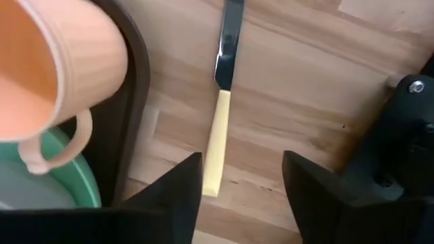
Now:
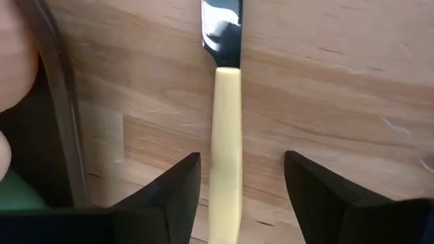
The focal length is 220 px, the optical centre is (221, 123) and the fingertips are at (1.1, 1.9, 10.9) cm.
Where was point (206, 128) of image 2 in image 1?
[207, 121]
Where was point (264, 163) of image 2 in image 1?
[237, 142]
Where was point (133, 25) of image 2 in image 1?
[176, 64]
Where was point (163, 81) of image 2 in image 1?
[188, 94]
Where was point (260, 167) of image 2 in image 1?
[235, 144]
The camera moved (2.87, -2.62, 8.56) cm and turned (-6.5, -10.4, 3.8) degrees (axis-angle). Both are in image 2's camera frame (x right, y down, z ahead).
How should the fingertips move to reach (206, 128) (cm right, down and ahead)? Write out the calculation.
Same point in image 1: (207, 121)
Lens distortion: small
With the camera's turn undone = (207, 121) rotated by (6.5, 10.4, -3.8) degrees = (246, 95)
Parallax in x = 246 − 206 = 40 px
Pixels from centre = 246 − 221 = 25 px
Depth = (focal length × move right − pixels from centre × move ahead) / parallax = (220 × 2.87 − 25 × 8.56) / 40 = (631.4 − 214) / 40 = 417.4 / 40 = 10.4 cm
Right of the camera = (x − centre x) × depth / focal length = (206 − 221) × 10.4 / 220 = -0.7 cm
Down from the camera = (y − centre y) × depth / focal length = (128 − 123) × 10.4 / 220 = 0.2 cm
Offset = (right, down, depth) − fingertips = (-0.7, 0.2, 10.4) − (1.1, 1.9, 10.9) = (-1.8, -1.7, -0.5) cm
Is that point where the fingertips would close? maybe
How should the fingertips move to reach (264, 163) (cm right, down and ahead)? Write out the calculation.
Same point in image 1: (237, 142)
Lens distortion: small
With the camera's turn undone = (237, 142) rotated by (6.5, 10.4, -3.8) degrees = (278, 115)
Parallax in y = 115 − 163 = -48 px
Pixels from centre = 115 − 123 = -8 px
Depth = (focal length × move down − pixels from centre × move ahead) / parallax = (220 × (-2.62) − (-8) × 8.56) / (-48) = (-576.4 − (-68.48)) / (-48) = -507.92 / (-48) = 10.6 cm
Right of the camera = (x − centre x) × depth / focal length = (264 − 221) × 10.6 / 220 = 2.1 cm
Down from the camera = (y − centre y) × depth / focal length = (163 − 123) × 10.6 / 220 = 1.9 cm
Offset = (right, down, depth) − fingertips = (2.1, 1.9, 10.6) − (1.1, 1.9, 10.9) = (1.0, 0.0, -0.3) cm
Is that point where the fingertips would close? yes
